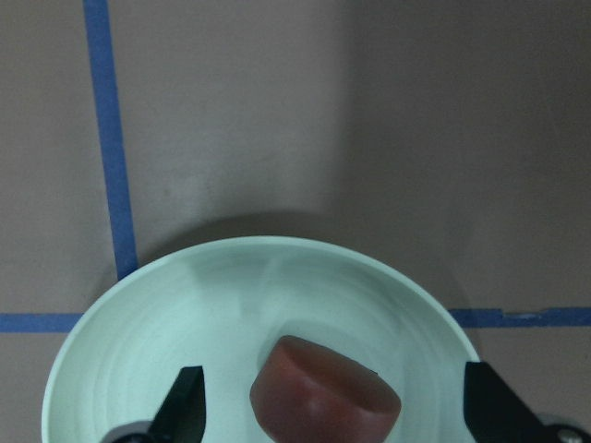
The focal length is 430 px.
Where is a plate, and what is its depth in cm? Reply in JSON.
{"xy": [212, 305], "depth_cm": 19.5}
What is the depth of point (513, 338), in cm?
20.8
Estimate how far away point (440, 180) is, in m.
0.191
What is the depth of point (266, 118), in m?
0.184
